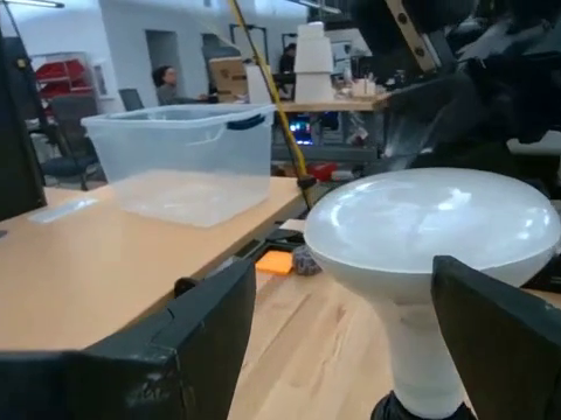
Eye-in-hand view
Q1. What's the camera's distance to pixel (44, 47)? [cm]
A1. 531.9 centimeters

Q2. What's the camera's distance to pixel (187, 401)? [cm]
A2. 6.6 centimeters

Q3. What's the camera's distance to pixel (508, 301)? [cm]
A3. 7.5 centimeters

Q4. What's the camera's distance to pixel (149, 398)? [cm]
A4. 5.4 centimeters

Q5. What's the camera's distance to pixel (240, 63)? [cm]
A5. 274.8 centimeters

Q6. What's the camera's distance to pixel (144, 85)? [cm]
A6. 585.5 centimeters

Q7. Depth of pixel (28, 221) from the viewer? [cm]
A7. 114.8 centimeters

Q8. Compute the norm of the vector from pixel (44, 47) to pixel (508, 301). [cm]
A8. 652.6 centimeters

